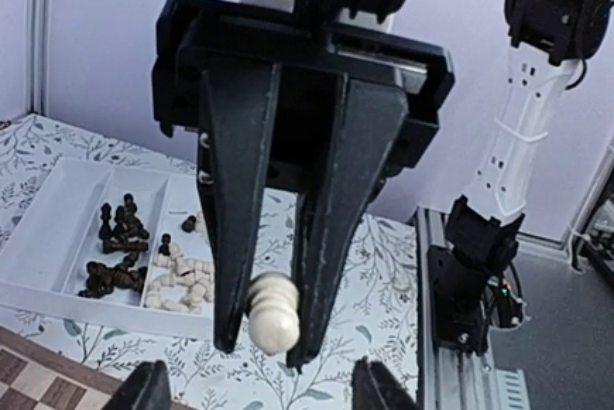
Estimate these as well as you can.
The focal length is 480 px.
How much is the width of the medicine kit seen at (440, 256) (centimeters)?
This photo doesn't show any medicine kit.

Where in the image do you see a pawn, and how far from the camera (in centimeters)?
(275, 313), 10.9 centimeters

